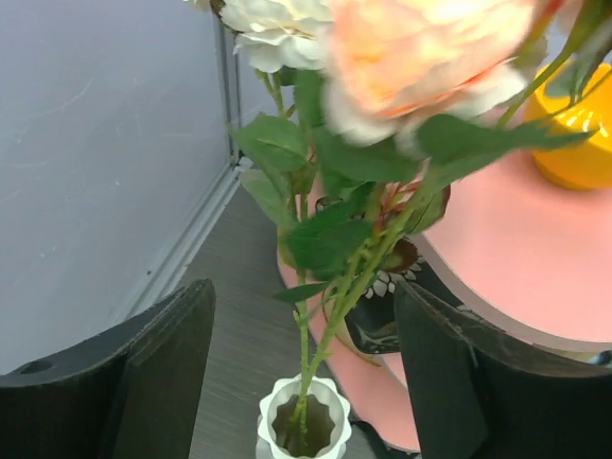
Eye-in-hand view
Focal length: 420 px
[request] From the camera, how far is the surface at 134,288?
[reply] 64.3cm
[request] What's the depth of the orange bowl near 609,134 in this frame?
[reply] 31.8cm
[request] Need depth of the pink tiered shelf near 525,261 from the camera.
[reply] 26.4cm
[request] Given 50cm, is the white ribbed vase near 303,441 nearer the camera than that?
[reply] yep
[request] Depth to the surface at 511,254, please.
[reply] 26.6cm
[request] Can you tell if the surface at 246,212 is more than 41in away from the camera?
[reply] nope
